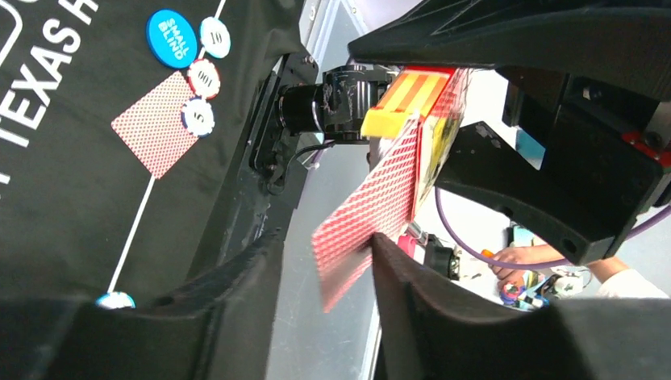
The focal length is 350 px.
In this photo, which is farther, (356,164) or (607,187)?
(356,164)

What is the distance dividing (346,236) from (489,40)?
93mm

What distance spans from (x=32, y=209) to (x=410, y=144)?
0.864ft

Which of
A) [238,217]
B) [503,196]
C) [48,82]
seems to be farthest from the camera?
[238,217]

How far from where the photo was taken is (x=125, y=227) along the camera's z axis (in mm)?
294

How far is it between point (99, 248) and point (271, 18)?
321 millimetres

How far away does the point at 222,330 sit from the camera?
2.37 inches

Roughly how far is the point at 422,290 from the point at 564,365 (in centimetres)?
5.2

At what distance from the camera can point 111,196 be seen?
28.2 cm

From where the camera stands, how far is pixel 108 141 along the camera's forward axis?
0.915 ft

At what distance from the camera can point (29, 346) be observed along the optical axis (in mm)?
30

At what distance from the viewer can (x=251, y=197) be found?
42.9 cm

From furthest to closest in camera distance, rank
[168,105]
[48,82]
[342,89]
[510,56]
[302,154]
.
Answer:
[302,154], [342,89], [168,105], [48,82], [510,56]

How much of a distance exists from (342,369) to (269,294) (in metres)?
0.638

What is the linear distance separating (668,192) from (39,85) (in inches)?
14.08

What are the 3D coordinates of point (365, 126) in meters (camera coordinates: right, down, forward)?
(0.011, -0.023, 0.129)

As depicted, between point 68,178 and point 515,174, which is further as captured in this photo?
point 68,178

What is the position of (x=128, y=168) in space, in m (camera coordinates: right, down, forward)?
(-0.177, -0.019, 0.294)

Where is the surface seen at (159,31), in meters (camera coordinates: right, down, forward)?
(-0.158, -0.142, 0.308)

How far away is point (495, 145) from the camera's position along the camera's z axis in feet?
0.629

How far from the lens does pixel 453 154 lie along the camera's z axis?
0.195 metres

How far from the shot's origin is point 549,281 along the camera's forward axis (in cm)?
87.9
